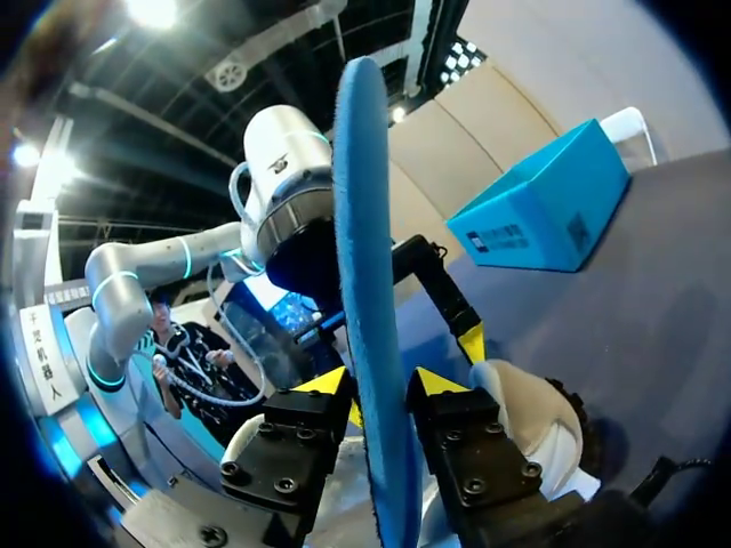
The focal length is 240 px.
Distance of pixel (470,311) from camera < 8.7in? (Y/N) Y
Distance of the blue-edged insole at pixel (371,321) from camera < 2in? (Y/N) N
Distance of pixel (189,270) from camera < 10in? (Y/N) N
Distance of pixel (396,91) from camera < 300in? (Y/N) Y
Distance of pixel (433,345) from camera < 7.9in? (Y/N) N
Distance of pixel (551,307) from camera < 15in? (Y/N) Y
